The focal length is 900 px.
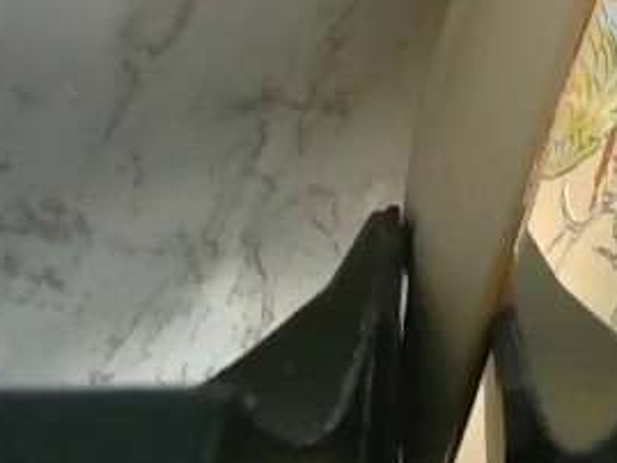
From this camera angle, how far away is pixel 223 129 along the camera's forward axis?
0.13 m

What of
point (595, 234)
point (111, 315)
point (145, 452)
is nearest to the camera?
point (145, 452)

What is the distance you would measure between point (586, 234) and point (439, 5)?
0.09 meters

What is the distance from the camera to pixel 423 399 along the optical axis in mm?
119

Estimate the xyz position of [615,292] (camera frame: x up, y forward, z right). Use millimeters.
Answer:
(-17, 242, 85)

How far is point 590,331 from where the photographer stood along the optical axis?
90mm

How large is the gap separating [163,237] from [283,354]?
0.05 metres

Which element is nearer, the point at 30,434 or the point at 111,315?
the point at 30,434

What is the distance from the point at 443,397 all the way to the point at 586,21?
0.05 metres

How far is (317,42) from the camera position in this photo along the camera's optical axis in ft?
0.43

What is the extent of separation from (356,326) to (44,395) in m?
0.06

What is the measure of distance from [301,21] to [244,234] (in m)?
0.04

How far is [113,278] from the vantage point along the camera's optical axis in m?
0.13

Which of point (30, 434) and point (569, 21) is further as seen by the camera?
point (569, 21)

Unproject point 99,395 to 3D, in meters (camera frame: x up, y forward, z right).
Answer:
(-0.006, 0.037, -0.008)

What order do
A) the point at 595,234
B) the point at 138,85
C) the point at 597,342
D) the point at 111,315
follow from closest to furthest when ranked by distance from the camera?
1. the point at 597,342
2. the point at 138,85
3. the point at 111,315
4. the point at 595,234

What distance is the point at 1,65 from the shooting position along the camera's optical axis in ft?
0.30

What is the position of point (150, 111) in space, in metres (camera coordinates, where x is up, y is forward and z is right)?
(0.015, 0.112, -0.019)

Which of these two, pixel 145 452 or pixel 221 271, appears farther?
pixel 221 271

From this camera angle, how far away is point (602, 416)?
6.9 centimetres

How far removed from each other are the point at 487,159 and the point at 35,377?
0.220ft

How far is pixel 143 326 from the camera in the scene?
0.14 m

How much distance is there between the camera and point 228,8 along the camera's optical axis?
11.1cm
